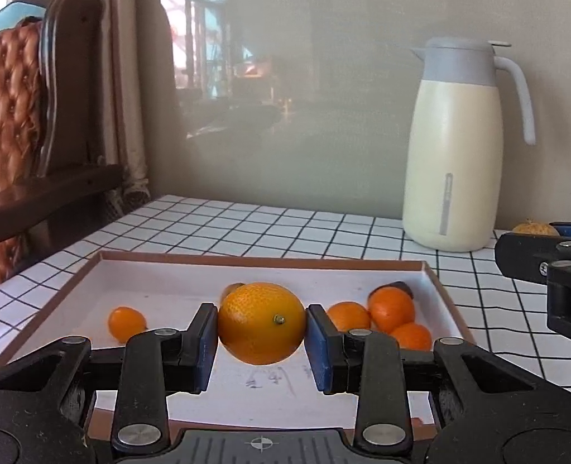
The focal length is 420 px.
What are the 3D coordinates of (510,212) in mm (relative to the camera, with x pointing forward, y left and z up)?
(614, -370, 28)

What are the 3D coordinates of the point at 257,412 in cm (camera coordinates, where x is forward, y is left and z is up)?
(27.4, 1.9, -12.7)

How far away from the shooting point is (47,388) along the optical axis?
0.223ft

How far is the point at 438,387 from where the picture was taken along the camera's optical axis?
0.087m

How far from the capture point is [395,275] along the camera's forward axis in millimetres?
402

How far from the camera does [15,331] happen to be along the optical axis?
0.336m

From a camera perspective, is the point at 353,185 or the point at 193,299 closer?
the point at 193,299

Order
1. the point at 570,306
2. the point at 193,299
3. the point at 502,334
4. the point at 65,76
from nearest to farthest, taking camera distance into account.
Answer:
1. the point at 570,306
2. the point at 502,334
3. the point at 193,299
4. the point at 65,76

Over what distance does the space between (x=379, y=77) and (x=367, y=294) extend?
1.227ft

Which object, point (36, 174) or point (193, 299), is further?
point (36, 174)

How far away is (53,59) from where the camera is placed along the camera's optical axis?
57.8 centimetres

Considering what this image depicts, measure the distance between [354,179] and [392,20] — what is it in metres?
0.268

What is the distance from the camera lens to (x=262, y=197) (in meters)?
0.746

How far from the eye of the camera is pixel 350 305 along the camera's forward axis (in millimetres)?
345

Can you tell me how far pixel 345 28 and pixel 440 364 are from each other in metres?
0.628

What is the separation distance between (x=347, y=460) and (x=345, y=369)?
45mm

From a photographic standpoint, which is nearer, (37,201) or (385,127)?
(37,201)

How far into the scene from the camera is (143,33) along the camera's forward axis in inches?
27.98

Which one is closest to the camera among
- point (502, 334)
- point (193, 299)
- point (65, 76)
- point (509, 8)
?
point (502, 334)

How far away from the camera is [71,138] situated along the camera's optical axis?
25.67 inches

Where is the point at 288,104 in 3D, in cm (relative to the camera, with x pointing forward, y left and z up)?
(67.7, -0.6, 21.3)

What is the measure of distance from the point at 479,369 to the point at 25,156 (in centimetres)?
72.7

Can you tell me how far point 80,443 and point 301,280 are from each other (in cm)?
35.6
